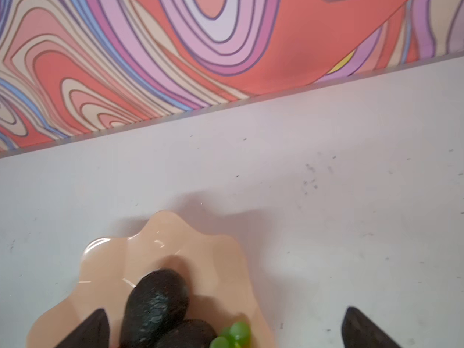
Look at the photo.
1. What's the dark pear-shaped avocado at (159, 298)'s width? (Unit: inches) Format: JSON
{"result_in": 2.1}
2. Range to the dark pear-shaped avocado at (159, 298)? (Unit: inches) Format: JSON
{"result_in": 10.0}
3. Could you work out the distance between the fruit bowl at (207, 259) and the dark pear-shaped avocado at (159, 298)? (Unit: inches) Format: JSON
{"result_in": 2.5}
